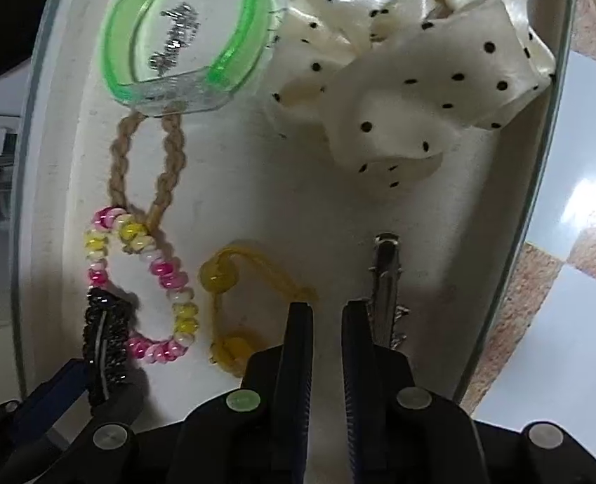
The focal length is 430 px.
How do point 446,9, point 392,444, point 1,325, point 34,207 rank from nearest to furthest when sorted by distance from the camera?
1. point 392,444
2. point 446,9
3. point 34,207
4. point 1,325

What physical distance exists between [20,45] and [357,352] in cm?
84.0

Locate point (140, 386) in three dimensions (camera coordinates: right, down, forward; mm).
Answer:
(-82, 76, 205)

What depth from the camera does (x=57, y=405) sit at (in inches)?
7.17

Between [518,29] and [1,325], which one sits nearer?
[518,29]

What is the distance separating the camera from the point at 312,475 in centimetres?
17.4

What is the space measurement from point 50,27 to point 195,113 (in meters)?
0.094

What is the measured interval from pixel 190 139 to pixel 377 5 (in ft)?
0.320

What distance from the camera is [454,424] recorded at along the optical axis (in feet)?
0.220

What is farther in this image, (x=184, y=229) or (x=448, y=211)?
(x=184, y=229)

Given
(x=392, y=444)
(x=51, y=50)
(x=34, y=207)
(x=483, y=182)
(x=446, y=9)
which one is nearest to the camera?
(x=392, y=444)

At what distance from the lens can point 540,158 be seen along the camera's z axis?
0.305 feet

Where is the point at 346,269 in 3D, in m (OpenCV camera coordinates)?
(0.017, 0.010, 0.151)

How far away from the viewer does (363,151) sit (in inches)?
3.67

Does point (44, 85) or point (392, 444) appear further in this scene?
point (44, 85)

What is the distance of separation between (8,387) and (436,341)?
0.739 metres

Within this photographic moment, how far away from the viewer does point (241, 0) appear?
151 millimetres

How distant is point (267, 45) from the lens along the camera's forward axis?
0.490 feet

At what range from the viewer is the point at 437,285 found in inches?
5.49

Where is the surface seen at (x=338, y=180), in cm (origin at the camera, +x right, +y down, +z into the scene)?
(1.4, -2.1, 14.7)

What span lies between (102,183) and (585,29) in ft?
0.717

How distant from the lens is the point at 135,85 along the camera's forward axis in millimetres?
152

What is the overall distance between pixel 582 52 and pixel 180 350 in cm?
20.0
